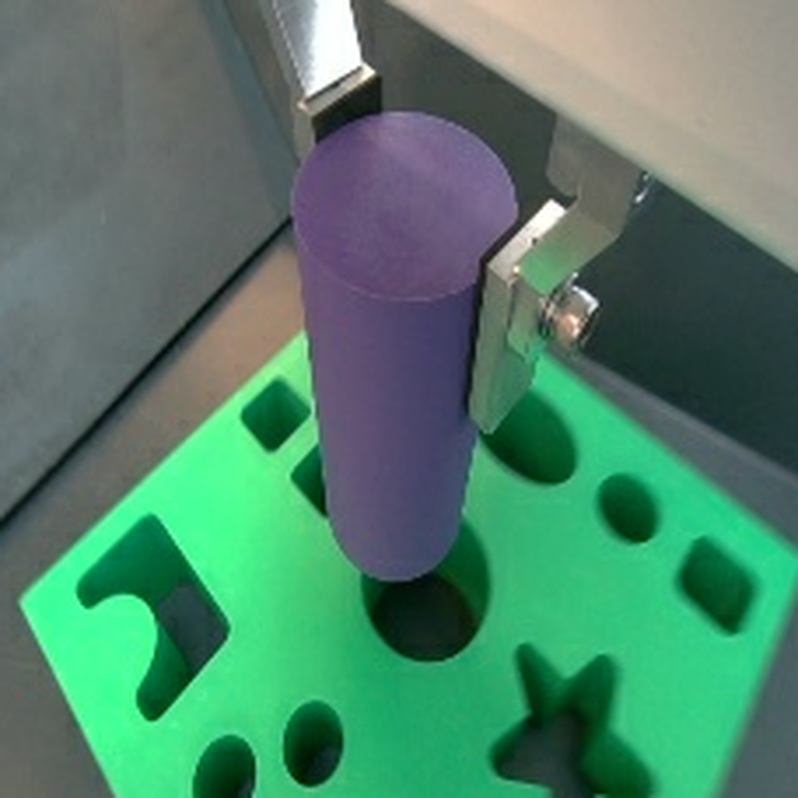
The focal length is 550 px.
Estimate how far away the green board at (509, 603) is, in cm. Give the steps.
True size ≈ 30.8 cm
Opposite edges: (26, 603), (792, 603)
Size in the image = 792 - 26 = 766 px
Depth = focal length × true size / size in the image = 550 × 30.8 / 766 = 22.1 cm
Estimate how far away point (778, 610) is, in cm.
21.3
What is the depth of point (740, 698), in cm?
19.8
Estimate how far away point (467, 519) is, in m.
0.234
